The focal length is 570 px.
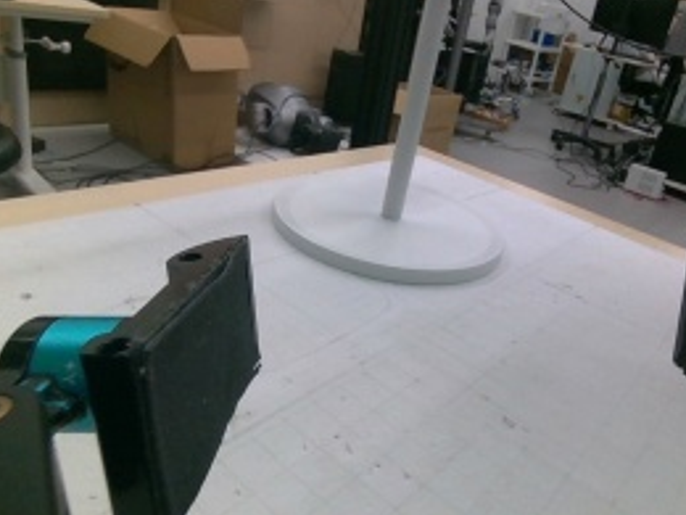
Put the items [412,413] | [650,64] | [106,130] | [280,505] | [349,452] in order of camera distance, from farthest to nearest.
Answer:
1. [650,64]
2. [106,130]
3. [412,413]
4. [349,452]
5. [280,505]

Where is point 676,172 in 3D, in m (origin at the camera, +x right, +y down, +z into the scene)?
(1.981, -0.501, 3.168)

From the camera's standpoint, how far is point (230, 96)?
7.653 ft

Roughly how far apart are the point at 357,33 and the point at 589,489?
3.502 m

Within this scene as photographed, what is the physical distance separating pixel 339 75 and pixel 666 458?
125.66 inches

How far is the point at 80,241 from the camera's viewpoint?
1.388ft

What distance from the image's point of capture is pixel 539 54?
456.8cm

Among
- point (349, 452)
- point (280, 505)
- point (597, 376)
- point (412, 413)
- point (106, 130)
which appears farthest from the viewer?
point (106, 130)

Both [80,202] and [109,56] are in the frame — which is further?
[109,56]

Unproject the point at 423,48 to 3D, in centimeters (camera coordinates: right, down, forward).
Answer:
(6.5, -16.7, 45.0)

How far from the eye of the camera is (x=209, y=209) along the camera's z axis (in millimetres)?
502

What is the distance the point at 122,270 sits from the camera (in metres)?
0.397

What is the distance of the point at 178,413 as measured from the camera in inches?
2.90

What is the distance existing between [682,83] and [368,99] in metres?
2.710

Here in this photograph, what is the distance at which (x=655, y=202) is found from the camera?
303.2 centimetres

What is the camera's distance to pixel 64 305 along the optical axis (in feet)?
1.158

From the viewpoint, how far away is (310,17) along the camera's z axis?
3140mm

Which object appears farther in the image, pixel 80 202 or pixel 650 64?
pixel 650 64

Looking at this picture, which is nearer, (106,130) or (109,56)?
(109,56)

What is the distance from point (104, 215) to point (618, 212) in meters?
2.802

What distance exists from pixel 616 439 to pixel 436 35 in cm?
32.0

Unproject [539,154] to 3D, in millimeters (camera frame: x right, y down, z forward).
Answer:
(1253, -654, 3506)

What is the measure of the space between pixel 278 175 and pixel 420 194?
15.2cm
